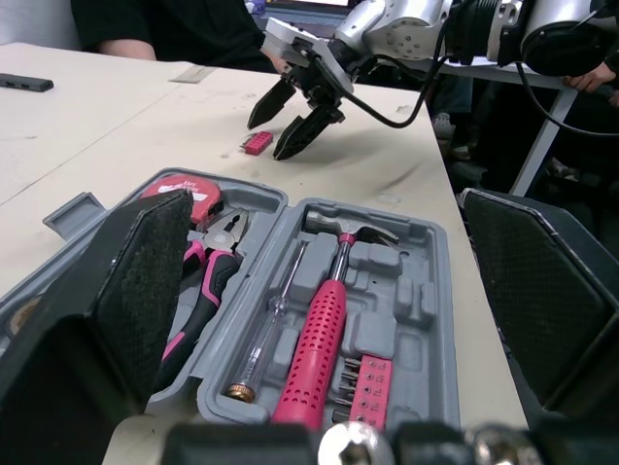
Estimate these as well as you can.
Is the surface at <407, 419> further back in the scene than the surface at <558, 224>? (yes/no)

yes

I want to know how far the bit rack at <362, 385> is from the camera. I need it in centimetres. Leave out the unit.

18.5

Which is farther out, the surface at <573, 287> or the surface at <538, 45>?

surface at <538, 45>

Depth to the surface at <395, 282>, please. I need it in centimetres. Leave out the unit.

25.9

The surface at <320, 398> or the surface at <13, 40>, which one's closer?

surface at <320, 398>

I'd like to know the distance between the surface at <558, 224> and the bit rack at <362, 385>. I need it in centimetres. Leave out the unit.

14.1

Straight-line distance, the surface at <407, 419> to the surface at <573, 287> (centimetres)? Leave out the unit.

15.0

